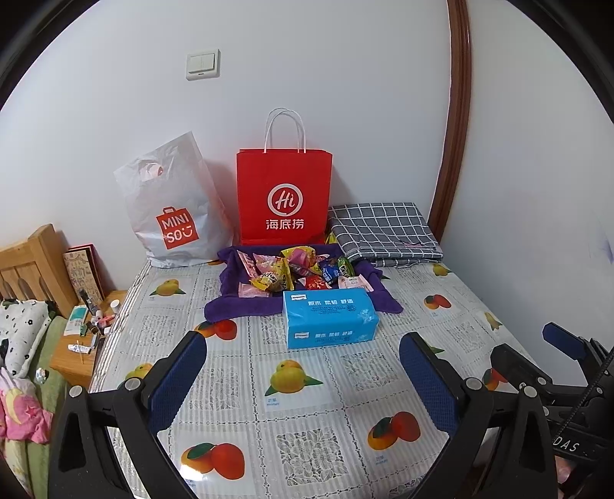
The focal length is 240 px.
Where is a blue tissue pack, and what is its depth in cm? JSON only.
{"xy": [330, 323], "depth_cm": 36.4}
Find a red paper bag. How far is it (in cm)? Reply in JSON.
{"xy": [284, 196], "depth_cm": 54.8}
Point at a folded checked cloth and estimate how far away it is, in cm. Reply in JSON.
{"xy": [384, 230], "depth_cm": 67.5}
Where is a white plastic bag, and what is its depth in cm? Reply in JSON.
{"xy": [173, 207], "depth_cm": 46.3}
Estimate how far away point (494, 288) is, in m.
0.562
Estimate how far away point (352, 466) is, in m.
0.213
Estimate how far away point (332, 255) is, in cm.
61.7
